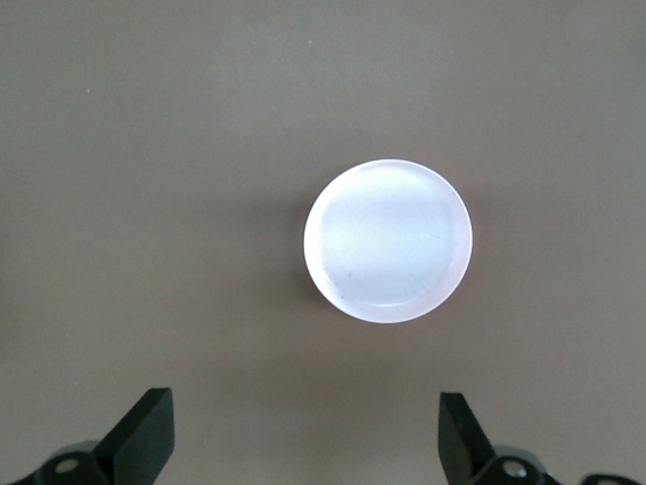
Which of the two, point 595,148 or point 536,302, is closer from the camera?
point 595,148

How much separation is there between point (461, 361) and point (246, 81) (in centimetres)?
40.7

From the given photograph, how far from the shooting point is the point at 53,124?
496 millimetres

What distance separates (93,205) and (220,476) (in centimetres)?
37.5

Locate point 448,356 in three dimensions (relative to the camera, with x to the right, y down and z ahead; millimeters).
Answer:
(153, 138, 545)

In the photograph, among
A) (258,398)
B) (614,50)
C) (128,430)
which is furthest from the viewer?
(258,398)

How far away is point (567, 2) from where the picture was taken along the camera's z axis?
450 millimetres

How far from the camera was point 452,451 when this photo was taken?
0.130 meters

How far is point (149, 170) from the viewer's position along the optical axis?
504mm

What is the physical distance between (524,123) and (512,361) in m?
0.281

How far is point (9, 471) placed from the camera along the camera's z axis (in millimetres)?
601

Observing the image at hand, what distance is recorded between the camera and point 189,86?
482mm

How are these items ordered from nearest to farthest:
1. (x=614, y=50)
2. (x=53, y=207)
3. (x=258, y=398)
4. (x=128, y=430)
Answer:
(x=128, y=430) → (x=614, y=50) → (x=53, y=207) → (x=258, y=398)

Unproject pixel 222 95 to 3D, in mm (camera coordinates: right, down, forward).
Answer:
(-106, -156, 483)

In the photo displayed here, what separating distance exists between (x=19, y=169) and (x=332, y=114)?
0.352 metres

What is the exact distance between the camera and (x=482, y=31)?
0.459m

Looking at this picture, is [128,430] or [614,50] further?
[614,50]

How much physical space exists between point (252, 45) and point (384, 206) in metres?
0.220

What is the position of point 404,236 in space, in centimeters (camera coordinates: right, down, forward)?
(9.2, -0.7, 50.8)

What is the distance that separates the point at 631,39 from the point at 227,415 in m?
0.627

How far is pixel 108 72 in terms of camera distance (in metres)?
0.481

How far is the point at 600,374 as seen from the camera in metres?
0.544

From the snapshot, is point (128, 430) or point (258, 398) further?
point (258, 398)
